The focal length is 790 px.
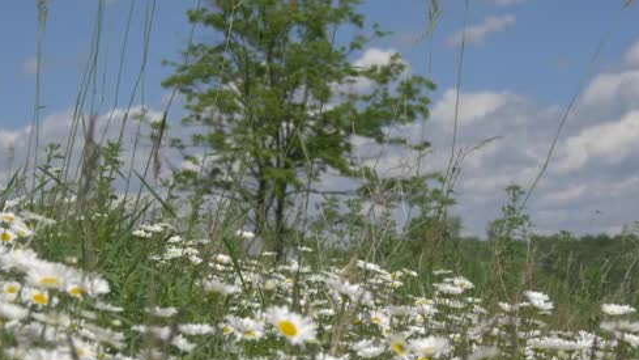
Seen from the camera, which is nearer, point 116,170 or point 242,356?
point 242,356

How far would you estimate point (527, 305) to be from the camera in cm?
346

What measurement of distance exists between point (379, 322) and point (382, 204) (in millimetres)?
484

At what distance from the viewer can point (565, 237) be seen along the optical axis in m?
7.58

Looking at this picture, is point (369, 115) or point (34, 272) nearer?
point (34, 272)

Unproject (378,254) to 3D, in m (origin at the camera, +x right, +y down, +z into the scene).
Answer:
(0.44, 0.56, 5.94)

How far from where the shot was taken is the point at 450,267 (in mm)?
6730

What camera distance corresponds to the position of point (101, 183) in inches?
163

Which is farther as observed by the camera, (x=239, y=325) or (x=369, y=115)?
(x=369, y=115)

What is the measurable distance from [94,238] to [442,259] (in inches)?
130

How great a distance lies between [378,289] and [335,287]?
1336 mm

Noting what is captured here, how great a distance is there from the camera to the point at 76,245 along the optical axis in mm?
3388

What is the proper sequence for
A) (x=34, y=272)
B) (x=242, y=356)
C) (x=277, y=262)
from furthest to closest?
(x=277, y=262) → (x=242, y=356) → (x=34, y=272)

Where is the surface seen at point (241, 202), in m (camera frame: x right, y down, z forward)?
(-0.40, 0.11, 4.00)

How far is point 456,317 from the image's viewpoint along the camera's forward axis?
402 centimetres

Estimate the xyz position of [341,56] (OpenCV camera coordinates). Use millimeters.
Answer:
(754, -4171, 26878)

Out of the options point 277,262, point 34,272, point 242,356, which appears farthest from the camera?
point 277,262

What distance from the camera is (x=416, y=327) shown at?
127 inches

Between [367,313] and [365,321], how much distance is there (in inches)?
1.7

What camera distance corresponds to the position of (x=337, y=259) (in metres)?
4.99

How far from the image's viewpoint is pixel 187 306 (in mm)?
2937

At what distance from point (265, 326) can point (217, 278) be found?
0.67 metres

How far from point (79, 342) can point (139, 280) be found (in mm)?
1390
